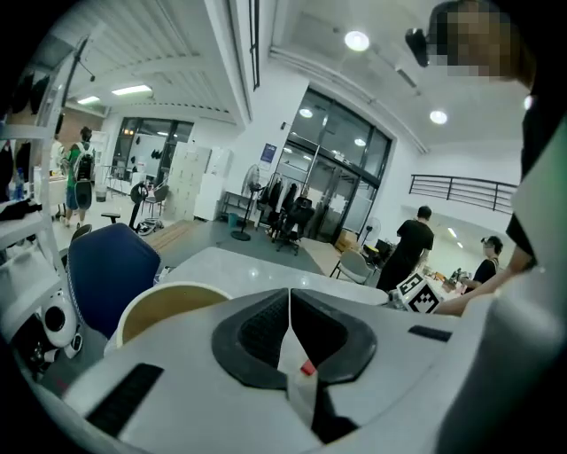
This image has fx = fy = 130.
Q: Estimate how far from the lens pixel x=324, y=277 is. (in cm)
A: roughly 73.8cm
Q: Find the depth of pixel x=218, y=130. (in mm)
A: roughly 2758mm
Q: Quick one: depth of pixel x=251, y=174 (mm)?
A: roughly 2602mm
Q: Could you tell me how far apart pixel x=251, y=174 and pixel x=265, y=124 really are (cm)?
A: roughly 157.1cm
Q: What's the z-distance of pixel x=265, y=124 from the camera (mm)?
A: roughly 2930mm
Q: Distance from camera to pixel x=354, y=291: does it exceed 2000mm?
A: no
